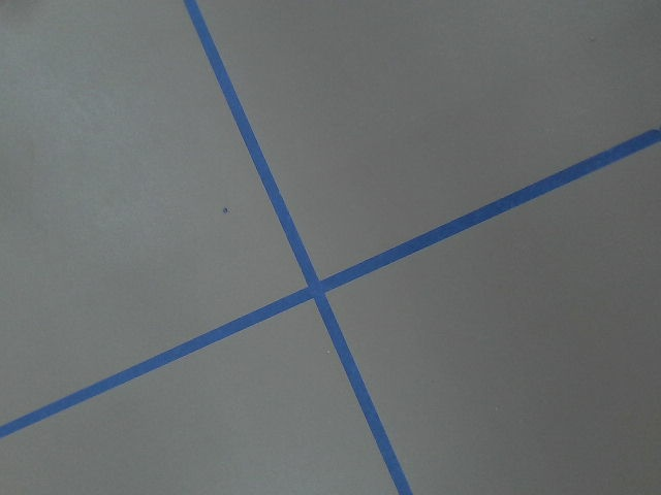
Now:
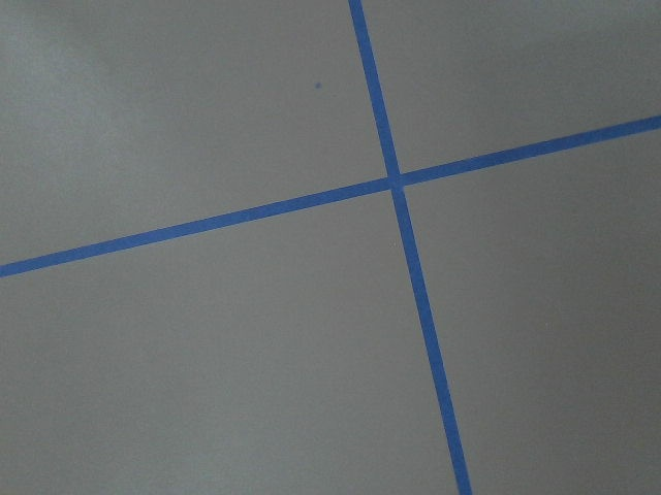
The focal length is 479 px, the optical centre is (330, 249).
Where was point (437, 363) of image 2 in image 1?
[394, 464]
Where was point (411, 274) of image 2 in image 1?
[350, 379]
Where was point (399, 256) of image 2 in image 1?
[335, 362]
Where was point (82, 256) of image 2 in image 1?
[58, 409]
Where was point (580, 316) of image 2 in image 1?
[530, 394]
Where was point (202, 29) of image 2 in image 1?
[115, 181]
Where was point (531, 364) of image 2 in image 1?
[489, 451]
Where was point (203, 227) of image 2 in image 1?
[153, 365]
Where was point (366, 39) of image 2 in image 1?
[260, 158]
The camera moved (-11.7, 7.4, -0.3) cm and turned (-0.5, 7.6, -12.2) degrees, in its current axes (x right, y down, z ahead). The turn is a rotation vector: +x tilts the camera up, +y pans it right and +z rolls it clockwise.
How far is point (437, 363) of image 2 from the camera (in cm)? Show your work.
In image 1: (394, 464)
Lens distortion: small
Corrected for the turn = (394, 464) rotated by (0.5, -7.6, 12.2) degrees = (284, 460)
Parallax in x = 284 - 437 = -153 px
Pixels from centre = 284 - 330 = -46 px
Depth = (focal length × move right - pixels from centre × move ahead) / parallax = (479 × (-11.7) - (-46) × (-0.3)) / (-153) = (-5604.3 - 13.8) / (-153) = -5618.1 / (-153) = 36.7 cm
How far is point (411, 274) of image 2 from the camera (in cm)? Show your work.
In image 1: (350, 379)
Lens distortion: small
Corrected for the turn = (350, 379) rotated by (0.5, -7.6, 12.2) degrees = (259, 370)
Parallax in x = 259 - 411 = -152 px
Pixels from centre = 259 - 330 = -71 px
Depth = (focal length × move right - pixels from centre × move ahead) / parallax = (479 × (-11.7) - (-71) × (-0.3)) / (-152) = (-5604.3 - 21.3) / (-152) = -5625.6 / (-152) = 37.0 cm
